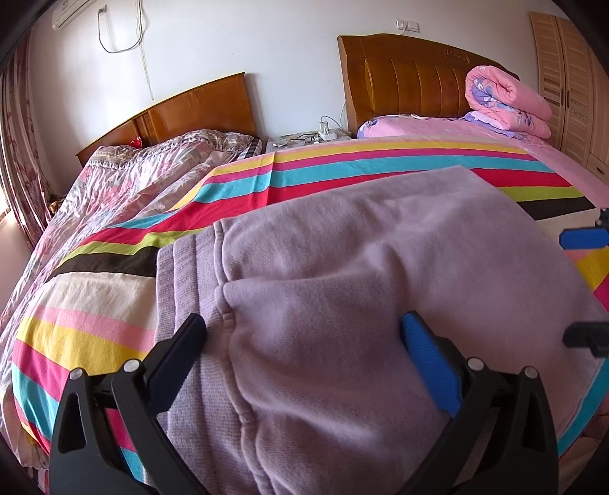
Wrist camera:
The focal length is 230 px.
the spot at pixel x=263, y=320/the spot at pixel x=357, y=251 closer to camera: the spot at pixel x=263, y=320
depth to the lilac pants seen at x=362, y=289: 11.1 cm
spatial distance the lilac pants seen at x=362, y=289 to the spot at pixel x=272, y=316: 4.4 cm
